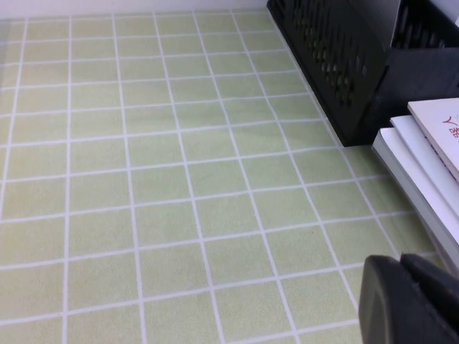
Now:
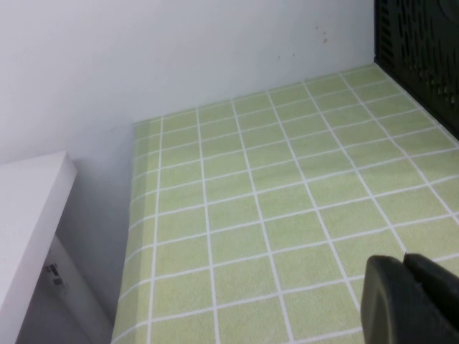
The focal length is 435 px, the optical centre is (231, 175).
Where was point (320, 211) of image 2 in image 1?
[188, 166]
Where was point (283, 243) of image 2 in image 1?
[147, 196]
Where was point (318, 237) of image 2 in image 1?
[182, 193]
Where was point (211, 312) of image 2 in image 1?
[62, 263]
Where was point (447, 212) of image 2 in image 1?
[300, 183]
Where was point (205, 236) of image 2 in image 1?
[64, 179]
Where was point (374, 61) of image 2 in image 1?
[266, 6]
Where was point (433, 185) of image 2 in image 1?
[294, 154]
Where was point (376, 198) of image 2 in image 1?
[242, 160]
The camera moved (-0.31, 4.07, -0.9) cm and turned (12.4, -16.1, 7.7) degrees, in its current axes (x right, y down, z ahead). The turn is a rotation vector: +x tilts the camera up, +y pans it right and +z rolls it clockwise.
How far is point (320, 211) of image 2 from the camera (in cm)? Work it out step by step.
Same point in image 1: (188, 166)
Lens distortion: small
Corrected for the turn = (188, 166) rotated by (-12.4, 16.1, -7.7) degrees = (317, 260)
Shift in y = 260 - 211 = 49 px
Pixels from centre = 260 - 175 = 85 px
Depth = (focal length * move down - pixels from centre * move ahead) / shift = (435 * 4.07 - 85 * (-0.9)) / 49 = (1770.45 - (-76.5)) / 49 = 1846.95 / 49 = 37.7 cm
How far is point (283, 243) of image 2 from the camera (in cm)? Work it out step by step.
Same point in image 1: (147, 196)
Lens distortion: small
Corrected for the turn = (147, 196) rotated by (-12.4, 16.1, -7.7) degrees = (280, 295)
Shift in y = 295 - 243 = 52 px
Pixels from centre = 295 - 175 = 120 px
Depth = (focal length * move down - pixels from centre * move ahead) / shift = (435 * 4.07 - 120 * (-0.9)) / 52 = (1770.45 - (-108)) / 52 = 1878.45 / 52 = 36.1 cm
